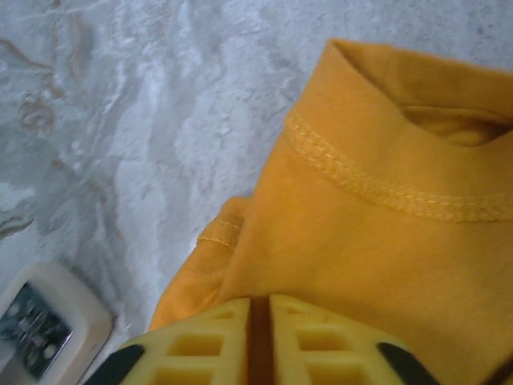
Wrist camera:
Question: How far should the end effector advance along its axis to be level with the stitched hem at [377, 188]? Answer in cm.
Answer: 1.3 cm

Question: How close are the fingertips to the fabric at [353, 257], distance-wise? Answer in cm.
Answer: 3.2 cm

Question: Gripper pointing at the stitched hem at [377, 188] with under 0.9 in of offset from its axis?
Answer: no

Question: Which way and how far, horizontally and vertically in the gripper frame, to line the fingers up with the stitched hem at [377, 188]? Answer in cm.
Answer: 3.4 cm right and 3.4 cm up

